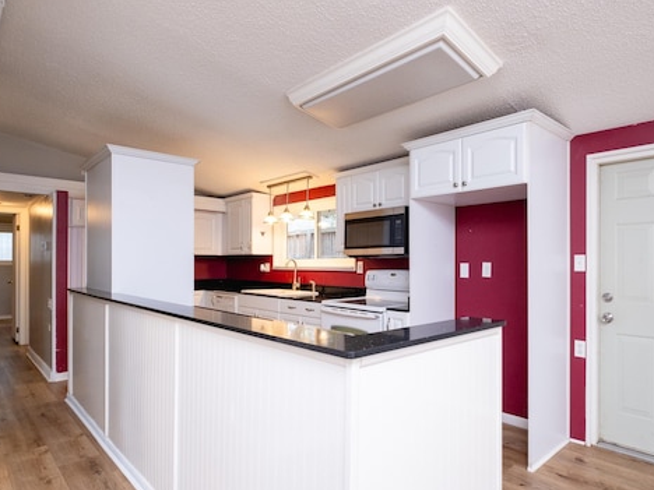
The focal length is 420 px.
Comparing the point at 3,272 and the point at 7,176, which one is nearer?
the point at 7,176

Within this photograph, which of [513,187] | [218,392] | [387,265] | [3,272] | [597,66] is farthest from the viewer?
[3,272]

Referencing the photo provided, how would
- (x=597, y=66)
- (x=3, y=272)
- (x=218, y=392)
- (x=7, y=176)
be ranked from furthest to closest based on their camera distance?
1. (x=3, y=272)
2. (x=7, y=176)
3. (x=597, y=66)
4. (x=218, y=392)

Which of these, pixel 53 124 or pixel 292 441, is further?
pixel 53 124

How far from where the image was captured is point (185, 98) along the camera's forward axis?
3.39m

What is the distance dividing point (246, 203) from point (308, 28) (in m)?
3.45

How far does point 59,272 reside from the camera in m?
4.73

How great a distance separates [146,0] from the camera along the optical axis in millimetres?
2334

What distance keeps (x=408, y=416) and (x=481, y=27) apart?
173 centimetres

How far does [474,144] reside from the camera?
265cm

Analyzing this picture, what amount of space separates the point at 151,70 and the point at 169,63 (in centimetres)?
24

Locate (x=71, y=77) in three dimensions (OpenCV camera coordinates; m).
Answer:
(-1.94, -1.28, 3.47)

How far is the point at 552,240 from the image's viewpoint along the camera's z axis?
2.64 m

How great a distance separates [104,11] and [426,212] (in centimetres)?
236

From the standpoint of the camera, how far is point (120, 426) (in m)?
2.62

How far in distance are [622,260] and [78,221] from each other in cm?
513

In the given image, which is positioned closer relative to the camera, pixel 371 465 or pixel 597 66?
pixel 371 465

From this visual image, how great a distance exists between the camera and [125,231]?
11.0 ft

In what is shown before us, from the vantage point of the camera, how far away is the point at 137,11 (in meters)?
2.44

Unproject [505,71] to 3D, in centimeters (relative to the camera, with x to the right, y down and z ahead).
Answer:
(96, -93, 225)

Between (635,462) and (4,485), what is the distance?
12.0 feet

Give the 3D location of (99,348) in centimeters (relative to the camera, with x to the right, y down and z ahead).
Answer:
(-155, 72, 302)

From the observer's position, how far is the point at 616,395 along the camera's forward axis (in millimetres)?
2646
